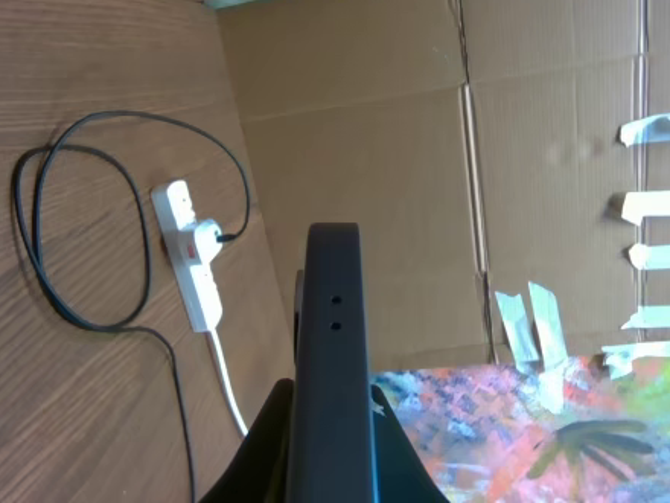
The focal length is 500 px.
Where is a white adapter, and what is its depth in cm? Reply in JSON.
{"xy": [194, 246], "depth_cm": 61.9}
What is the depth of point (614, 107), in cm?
89.7
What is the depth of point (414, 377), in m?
1.138
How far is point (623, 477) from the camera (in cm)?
117.2
